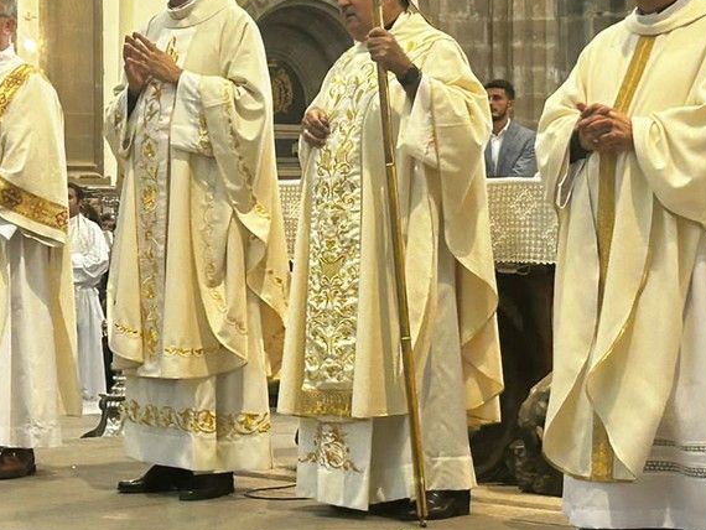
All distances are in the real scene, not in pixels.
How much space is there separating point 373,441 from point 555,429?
851mm

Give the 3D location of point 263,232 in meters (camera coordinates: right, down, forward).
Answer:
(-0.28, -0.10, 6.97)

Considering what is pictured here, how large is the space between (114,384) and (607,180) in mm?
5871

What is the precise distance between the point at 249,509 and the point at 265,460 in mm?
309

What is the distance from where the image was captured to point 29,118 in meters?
7.48

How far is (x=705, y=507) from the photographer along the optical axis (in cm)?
567

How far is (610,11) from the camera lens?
8.79 m

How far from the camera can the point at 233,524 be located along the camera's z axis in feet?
20.8

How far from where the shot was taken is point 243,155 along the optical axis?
22.8 feet

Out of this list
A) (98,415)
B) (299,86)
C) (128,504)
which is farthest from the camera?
(299,86)

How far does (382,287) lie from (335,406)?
1.21 ft

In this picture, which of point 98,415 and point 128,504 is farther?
point 98,415

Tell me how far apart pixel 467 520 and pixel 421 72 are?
4.25ft

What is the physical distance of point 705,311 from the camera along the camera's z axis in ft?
18.7

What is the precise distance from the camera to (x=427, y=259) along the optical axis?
6393mm

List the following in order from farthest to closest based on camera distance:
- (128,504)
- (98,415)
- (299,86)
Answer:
(299,86) → (98,415) → (128,504)

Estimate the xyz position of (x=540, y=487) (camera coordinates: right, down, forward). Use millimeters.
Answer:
(616, 730, 7412)

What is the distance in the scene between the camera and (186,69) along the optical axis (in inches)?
278

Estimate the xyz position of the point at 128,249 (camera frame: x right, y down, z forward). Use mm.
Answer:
(-727, -49, 7162)

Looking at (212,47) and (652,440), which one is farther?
(212,47)

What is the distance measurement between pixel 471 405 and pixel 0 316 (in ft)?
5.95

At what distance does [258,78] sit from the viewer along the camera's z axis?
277 inches

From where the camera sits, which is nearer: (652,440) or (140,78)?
(652,440)
